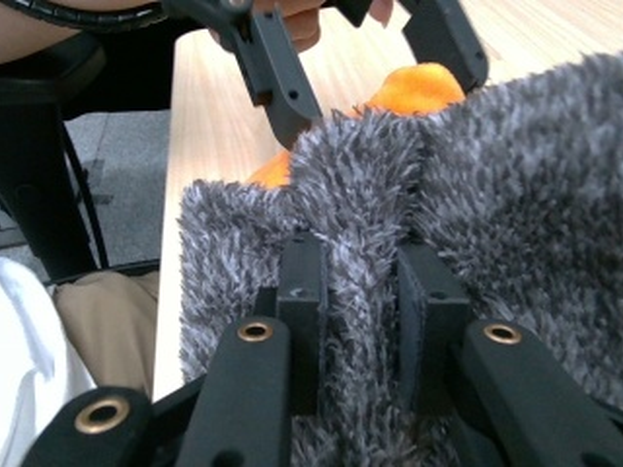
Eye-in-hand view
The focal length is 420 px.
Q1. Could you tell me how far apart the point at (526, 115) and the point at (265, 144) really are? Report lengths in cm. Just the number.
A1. 24.9

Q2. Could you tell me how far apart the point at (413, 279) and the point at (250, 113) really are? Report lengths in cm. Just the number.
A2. 29.6

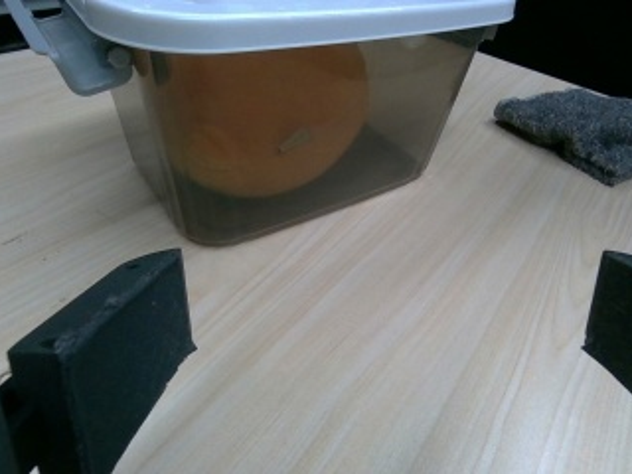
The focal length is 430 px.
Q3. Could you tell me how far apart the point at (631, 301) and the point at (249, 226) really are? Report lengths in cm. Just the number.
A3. 20.9

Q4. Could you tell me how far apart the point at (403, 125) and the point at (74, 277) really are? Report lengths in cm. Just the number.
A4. 21.1

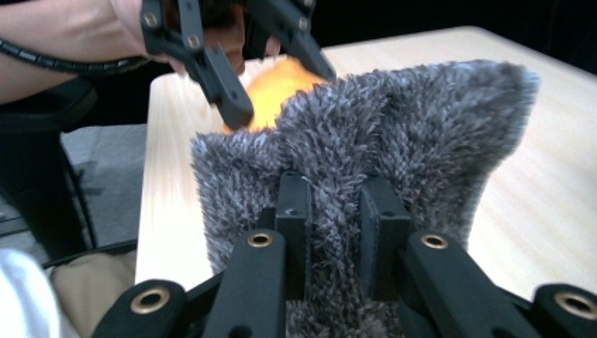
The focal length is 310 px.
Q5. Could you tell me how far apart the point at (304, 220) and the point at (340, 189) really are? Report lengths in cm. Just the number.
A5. 2.0

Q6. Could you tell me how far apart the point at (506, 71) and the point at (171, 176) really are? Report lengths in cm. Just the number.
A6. 29.0

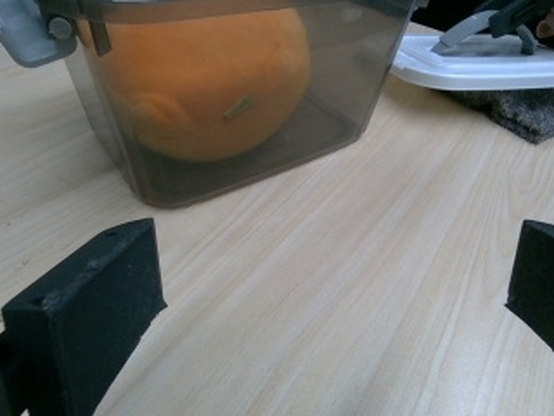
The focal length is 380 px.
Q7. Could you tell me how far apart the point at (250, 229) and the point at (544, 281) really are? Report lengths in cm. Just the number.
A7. 17.4

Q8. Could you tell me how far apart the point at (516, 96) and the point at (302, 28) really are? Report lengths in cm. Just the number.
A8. 27.5

